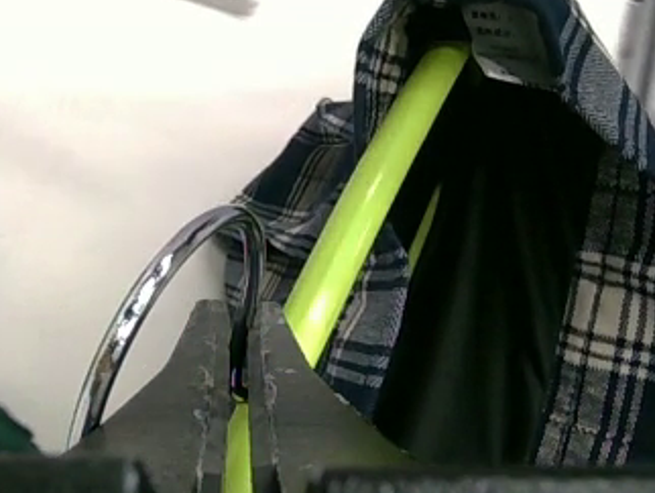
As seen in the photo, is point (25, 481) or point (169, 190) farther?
point (169, 190)

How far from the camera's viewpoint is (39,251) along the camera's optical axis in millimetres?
562

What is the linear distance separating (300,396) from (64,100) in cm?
57.9

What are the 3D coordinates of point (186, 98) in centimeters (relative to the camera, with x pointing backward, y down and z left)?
(-62.8, -11.8, 11.3)

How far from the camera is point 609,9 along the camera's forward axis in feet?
2.275

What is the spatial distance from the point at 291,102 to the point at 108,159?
0.493 ft

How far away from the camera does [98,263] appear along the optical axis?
0.561 meters

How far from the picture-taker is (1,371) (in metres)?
0.520

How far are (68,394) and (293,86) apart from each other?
29.4 centimetres

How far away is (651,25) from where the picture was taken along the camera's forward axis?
0.708 metres

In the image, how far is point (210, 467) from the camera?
3.05 inches

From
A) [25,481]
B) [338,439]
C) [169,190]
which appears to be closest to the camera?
[25,481]

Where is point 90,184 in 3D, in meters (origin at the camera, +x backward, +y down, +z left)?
(-0.589, -0.047, 0.179)

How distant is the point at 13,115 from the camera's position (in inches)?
24.15

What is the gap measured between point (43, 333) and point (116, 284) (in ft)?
0.197

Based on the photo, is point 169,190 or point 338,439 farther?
point 169,190

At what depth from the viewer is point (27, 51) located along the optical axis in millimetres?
642

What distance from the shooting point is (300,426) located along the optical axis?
0.089 m

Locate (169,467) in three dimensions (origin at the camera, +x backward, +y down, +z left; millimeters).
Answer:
(-76, 21, 15)

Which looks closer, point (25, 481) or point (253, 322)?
point (25, 481)

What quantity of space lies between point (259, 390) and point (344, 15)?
611 mm

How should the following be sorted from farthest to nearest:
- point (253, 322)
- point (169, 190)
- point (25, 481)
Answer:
point (169, 190) > point (253, 322) > point (25, 481)
